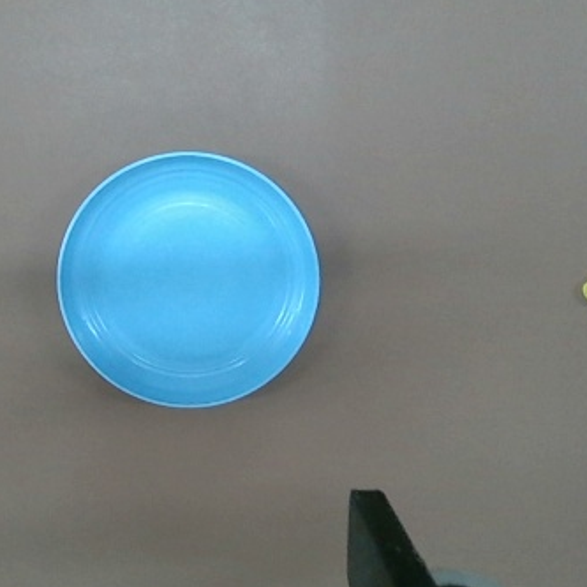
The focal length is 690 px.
Q: Wrist camera view: which way, up or down, to aim the gripper at the blue plate @ (189, 270)?
A: Up.
Q: Looking down the gripper's axis, how far ahead of the tips is the blue plate @ (189, 270)? [cm]
A: Roughly 37.3 cm.
Q: What lateral offset separates the blue plate @ (189, 270) from the gripper's fingertips? [cm]
A: 0.7 cm right.
